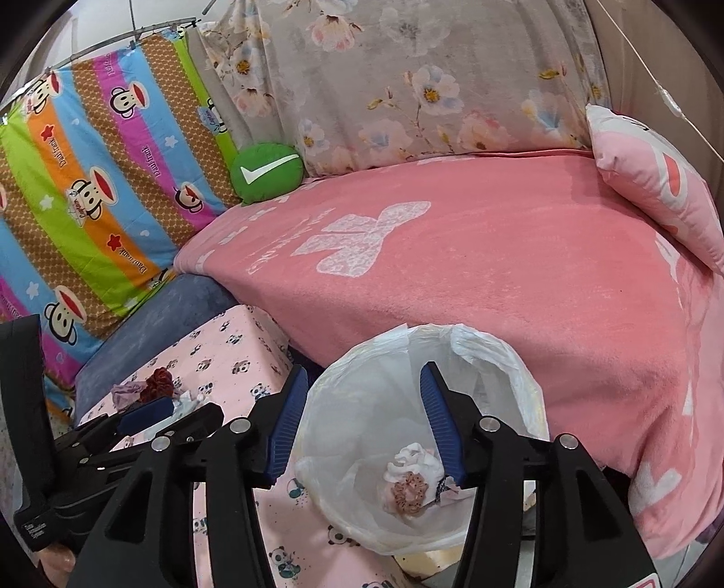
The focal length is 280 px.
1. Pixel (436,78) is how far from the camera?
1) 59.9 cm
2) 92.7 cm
1
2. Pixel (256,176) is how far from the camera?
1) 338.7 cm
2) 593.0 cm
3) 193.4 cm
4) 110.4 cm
4
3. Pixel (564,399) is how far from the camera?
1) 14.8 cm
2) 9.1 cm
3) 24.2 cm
3
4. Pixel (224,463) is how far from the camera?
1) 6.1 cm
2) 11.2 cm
1
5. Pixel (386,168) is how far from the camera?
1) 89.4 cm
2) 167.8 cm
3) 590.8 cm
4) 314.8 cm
1
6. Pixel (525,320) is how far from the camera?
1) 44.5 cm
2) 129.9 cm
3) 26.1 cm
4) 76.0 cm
3
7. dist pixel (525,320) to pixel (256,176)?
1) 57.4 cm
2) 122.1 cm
2
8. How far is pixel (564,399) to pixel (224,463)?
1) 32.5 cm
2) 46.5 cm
1
